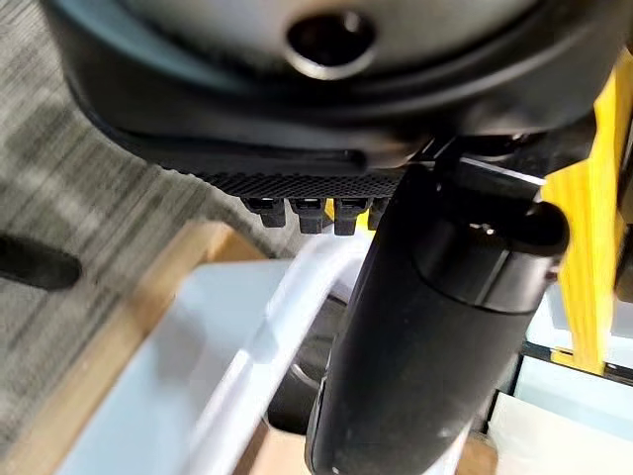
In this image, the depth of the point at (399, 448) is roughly 0.08 m.
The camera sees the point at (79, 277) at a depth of 0.50 m.
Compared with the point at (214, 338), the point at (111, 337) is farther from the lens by 0.19 m.
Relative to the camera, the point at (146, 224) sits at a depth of 0.54 m.
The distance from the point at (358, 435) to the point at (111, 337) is 0.55 m.
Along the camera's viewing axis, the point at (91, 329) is 0.51 m out.
